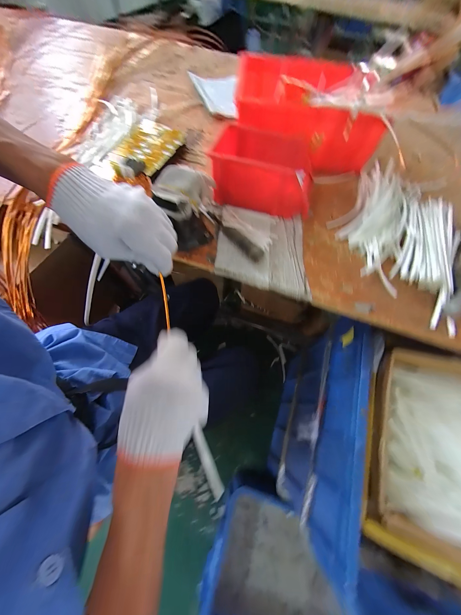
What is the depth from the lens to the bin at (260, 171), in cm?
48.5
